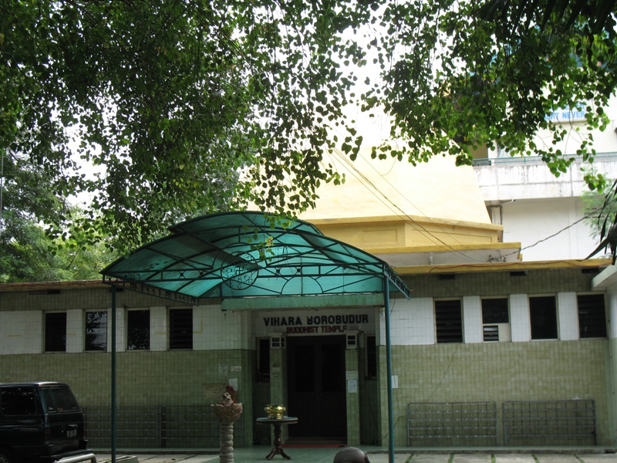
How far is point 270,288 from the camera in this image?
17766 millimetres

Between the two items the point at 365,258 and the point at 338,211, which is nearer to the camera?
the point at 365,258

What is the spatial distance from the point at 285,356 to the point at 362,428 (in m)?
2.73

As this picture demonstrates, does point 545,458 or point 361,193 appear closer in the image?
point 545,458

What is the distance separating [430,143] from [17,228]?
18.1 m

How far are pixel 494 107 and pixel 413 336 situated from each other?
8649mm

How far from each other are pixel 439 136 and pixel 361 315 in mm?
8624

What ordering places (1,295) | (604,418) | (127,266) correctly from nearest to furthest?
(127,266) < (604,418) < (1,295)

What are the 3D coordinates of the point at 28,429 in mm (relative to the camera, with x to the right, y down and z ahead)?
(-5070, 3587, 13547)

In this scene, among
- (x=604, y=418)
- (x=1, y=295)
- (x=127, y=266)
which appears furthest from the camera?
(x=1, y=295)

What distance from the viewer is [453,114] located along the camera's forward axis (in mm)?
11547

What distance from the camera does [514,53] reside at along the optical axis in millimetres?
10344

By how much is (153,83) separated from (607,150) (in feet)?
85.8

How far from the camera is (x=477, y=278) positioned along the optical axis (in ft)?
59.6

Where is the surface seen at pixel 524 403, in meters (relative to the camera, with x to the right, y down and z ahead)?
(5.04, 4.01, 17.47)

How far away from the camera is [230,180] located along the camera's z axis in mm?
15430

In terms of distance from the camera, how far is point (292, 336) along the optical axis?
65.8 ft

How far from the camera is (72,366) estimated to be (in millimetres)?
19812

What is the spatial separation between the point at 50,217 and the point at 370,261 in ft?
21.6

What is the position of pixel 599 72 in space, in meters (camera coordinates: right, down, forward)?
(3.87, -2.10, 9.92)

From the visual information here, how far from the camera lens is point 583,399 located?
56.6 ft

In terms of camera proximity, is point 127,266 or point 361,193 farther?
point 361,193

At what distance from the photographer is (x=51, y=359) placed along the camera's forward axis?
19.9 m
